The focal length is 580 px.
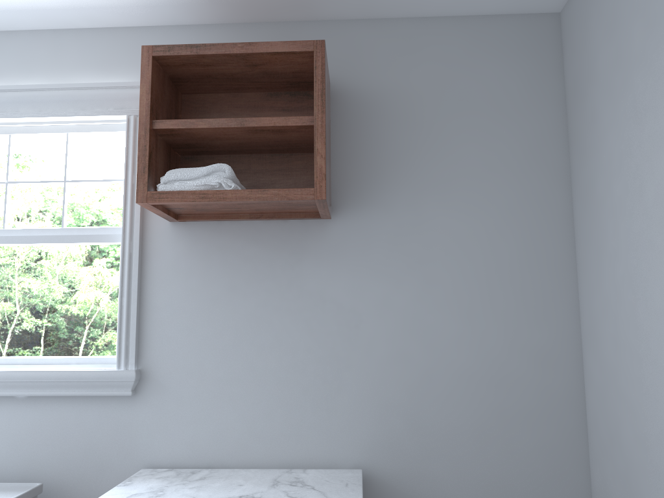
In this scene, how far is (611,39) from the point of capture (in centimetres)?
188

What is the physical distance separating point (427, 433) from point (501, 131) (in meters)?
1.21

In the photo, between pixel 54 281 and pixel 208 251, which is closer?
pixel 208 251

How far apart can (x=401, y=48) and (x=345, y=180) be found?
60 cm

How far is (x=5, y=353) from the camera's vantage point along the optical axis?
42.2 ft

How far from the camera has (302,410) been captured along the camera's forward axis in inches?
85.8

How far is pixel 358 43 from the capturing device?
7.75 feet

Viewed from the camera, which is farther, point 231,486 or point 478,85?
point 478,85

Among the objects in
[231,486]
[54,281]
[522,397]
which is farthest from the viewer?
[54,281]

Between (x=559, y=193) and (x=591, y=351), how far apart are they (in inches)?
24.1

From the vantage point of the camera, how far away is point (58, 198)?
14278mm

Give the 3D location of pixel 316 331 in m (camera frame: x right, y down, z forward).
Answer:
(-0.06, 0.32, 2.22)

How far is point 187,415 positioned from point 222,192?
0.89 metres

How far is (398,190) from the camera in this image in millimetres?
2274

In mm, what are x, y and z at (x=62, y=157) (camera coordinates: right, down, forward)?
(-6850, -2333, 14619)

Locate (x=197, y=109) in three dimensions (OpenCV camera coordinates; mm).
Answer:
(-548, -566, 2342)

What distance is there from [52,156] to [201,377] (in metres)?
14.2

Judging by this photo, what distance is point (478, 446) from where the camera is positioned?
7.00 feet

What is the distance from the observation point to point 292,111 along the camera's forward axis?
2.32m

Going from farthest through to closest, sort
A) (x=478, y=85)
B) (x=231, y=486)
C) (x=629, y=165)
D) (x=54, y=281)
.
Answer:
(x=54, y=281)
(x=478, y=85)
(x=231, y=486)
(x=629, y=165)

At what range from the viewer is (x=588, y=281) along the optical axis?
2.10 metres

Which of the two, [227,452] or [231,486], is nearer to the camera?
[231,486]

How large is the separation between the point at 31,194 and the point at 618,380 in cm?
1489
